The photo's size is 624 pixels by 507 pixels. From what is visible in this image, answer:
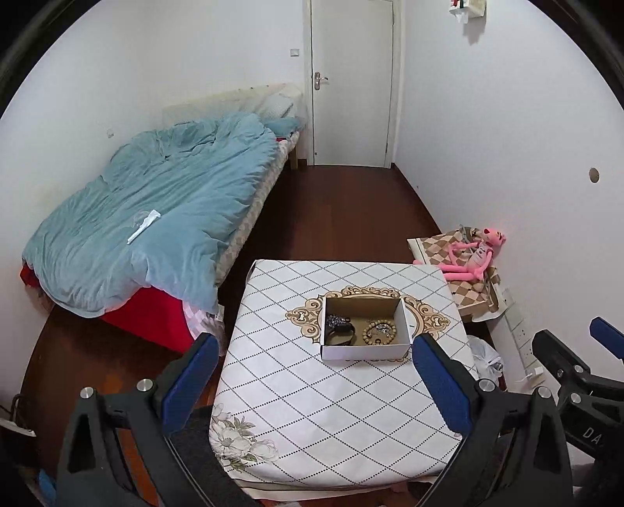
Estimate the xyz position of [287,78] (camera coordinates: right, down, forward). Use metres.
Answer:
(-0.249, -1.782, 1.763)

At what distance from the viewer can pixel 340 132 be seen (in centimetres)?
218.1

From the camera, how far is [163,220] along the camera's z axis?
568 millimetres

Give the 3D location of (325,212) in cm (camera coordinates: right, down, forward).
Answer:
(8.3, -38.8, 173.6)

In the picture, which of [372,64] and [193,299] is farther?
[372,64]

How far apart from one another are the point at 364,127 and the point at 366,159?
1.213 feet

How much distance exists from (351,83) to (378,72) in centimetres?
30.7

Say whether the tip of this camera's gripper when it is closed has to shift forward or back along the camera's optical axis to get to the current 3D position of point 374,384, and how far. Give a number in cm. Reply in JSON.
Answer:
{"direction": "forward", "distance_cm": 30.1}

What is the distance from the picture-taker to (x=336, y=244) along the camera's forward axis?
1.465m

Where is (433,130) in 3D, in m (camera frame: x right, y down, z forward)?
(0.848, -0.956, 1.352)

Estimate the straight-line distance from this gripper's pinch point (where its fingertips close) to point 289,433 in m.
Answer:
0.361

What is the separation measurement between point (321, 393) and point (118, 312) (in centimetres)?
79.8

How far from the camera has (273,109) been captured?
1876 millimetres

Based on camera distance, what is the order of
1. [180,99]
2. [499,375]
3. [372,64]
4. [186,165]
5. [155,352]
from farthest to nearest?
[180,99], [372,64], [186,165], [155,352], [499,375]

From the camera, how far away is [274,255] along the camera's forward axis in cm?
139.1

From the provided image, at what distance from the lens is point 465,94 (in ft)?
2.798

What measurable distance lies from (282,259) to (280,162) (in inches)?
24.74

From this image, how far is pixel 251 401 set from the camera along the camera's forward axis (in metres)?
0.406

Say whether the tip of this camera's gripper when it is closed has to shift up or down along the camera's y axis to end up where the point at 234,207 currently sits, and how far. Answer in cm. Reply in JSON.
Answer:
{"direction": "up", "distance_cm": 23.3}

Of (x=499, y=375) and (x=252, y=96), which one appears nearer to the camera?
(x=499, y=375)

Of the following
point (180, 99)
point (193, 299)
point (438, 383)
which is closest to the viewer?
point (438, 383)

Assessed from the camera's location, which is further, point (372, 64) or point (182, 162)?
point (372, 64)

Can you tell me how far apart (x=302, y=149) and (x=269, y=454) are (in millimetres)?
2546

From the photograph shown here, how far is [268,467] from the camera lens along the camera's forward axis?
0.301 m

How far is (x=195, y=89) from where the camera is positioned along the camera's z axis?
5.754 ft

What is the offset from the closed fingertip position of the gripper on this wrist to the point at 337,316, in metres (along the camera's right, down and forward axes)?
(0.057, 0.085, 0.419)

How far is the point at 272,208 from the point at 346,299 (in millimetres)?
1426
